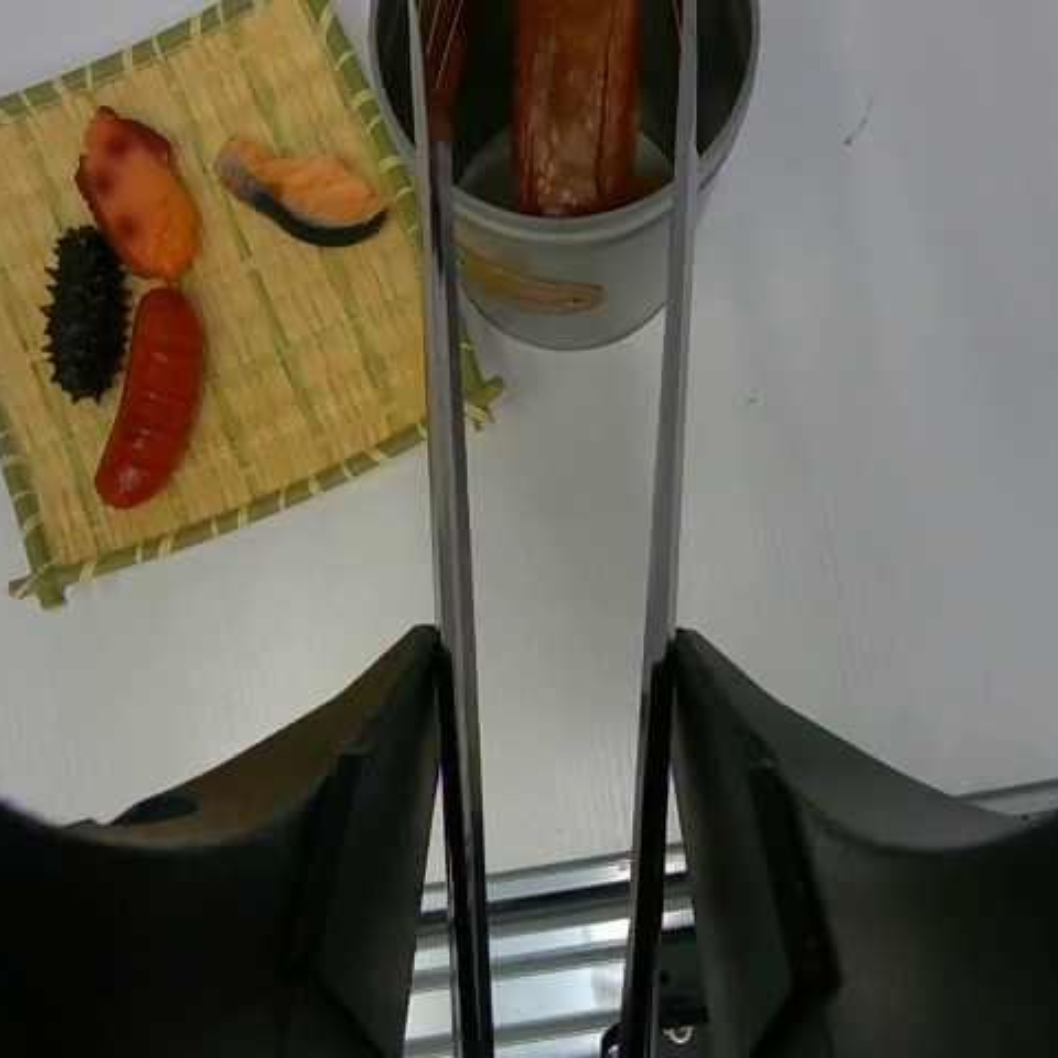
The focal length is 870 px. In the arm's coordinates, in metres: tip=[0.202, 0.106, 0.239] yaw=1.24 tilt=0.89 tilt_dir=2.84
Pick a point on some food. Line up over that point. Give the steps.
Food: pixel (137, 197)
Going straight down, the gripper lands at: (585, 594)
Gap right in the picture ≈ -0.182 m
Gap up in the picture ≈ 0.168 m
Picture right, in the arm's axes = (cos(yaw), sin(yaw)) = (cos(1.24), sin(1.24)) = (0.325, 0.946)
Picture up, in the arm's axes = (-sin(yaw), cos(yaw)) = (-0.946, 0.325)
Move = gap right × picture right + gap up × picture up = -0.182 × (0.325, 0.946) + 0.168 × (-0.946, 0.325) = (-0.218, -0.118) m
New position = tip + move = (0.202, 0.106) + (-0.218, -0.118) = (-0.016, -0.012) m
Length of the move = √((-0.218)² + (-0.118)²) = 0.248 m
Lined up before moving (within 0.02 m)? 0.248 ≥ 0.02, so no
